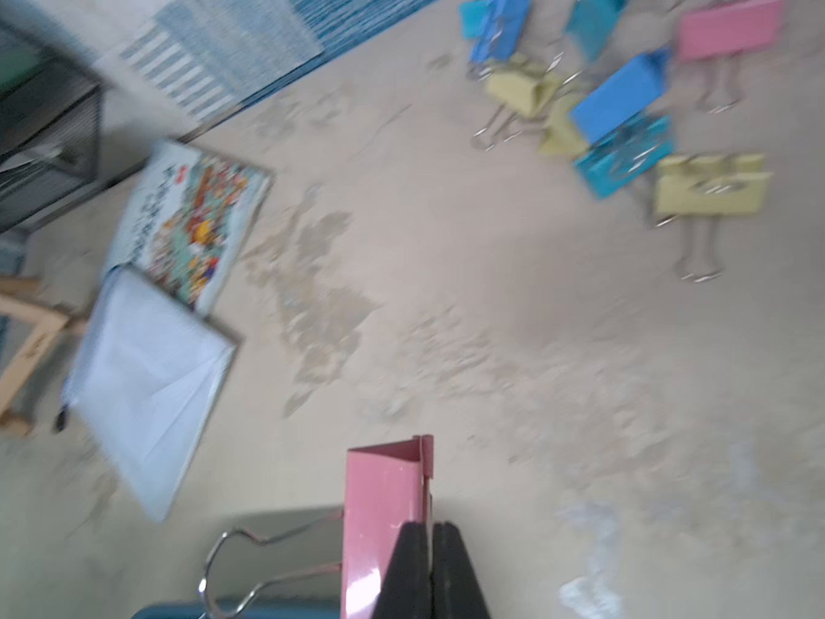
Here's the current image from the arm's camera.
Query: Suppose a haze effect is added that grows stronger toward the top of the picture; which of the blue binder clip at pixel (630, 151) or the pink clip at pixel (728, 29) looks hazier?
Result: The pink clip.
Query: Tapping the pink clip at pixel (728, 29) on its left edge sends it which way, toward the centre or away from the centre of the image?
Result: Away from the centre.
